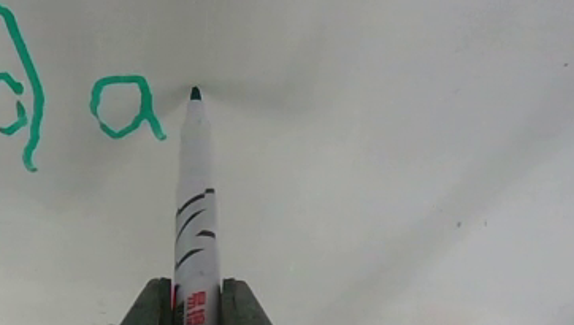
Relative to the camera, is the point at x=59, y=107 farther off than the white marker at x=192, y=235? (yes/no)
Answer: yes
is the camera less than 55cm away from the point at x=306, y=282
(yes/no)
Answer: yes
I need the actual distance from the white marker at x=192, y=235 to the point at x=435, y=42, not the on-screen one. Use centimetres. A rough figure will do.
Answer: Approximately 9cm.
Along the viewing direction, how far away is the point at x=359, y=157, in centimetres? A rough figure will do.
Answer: Approximately 21cm.
